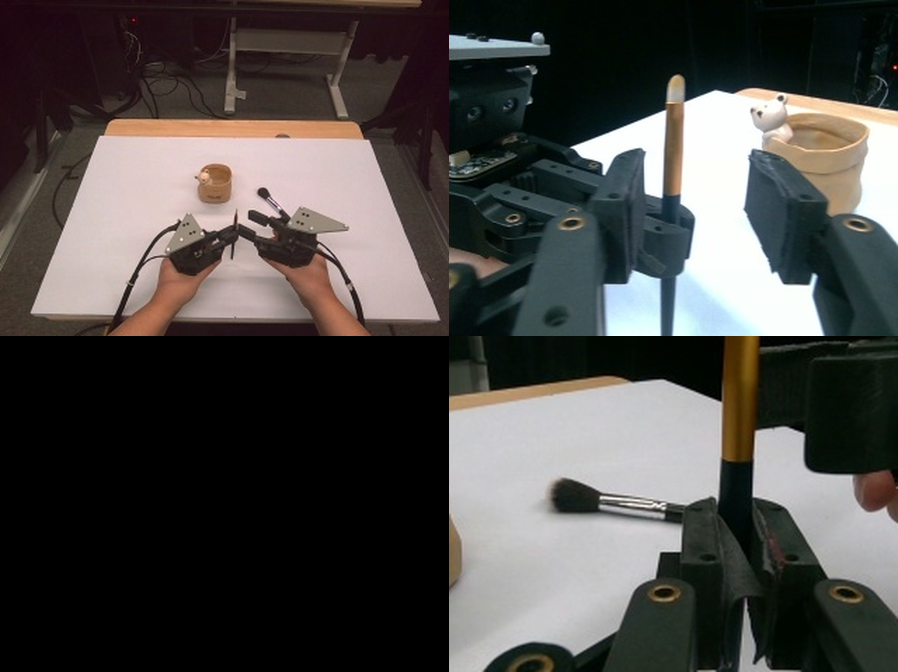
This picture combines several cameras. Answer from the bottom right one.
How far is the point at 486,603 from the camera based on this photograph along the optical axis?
0.648 feet

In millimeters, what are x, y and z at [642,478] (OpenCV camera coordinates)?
(-25, -21, 330)

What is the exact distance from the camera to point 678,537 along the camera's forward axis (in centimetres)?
26.7

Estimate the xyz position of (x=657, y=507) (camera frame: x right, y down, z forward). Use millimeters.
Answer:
(-11, 3, 273)

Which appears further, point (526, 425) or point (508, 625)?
point (526, 425)

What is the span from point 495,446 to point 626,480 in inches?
4.73

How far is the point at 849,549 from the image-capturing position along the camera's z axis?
0.278 m

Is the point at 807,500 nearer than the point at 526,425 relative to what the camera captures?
Yes

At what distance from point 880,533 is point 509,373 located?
202.1cm

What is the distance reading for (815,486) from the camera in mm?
360

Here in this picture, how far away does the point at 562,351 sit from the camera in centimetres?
213.7

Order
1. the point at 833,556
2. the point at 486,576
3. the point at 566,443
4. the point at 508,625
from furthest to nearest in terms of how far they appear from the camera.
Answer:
the point at 566,443 → the point at 833,556 → the point at 486,576 → the point at 508,625

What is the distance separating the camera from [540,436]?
37.2 centimetres

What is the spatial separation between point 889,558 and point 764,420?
0.682 ft

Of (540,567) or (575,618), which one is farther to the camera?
(540,567)

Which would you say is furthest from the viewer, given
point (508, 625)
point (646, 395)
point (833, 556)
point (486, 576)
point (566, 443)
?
point (646, 395)

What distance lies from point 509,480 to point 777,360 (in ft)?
0.781

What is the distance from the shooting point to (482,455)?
328mm

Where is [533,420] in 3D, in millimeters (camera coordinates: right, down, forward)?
(-139, -83, 402)

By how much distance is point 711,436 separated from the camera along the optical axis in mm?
430

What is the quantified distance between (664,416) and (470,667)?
13.73 inches

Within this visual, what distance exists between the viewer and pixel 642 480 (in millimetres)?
326

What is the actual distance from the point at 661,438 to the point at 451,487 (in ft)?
0.649
